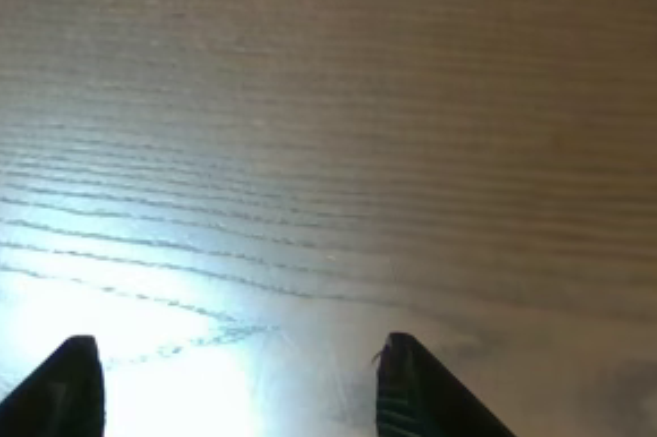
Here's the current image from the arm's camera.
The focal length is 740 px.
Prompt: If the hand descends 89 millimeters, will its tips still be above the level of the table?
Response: Yes.

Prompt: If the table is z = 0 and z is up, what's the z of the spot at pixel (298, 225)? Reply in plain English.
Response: It's 0 millimeters up.

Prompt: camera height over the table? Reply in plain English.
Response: It's 262 millimeters up.

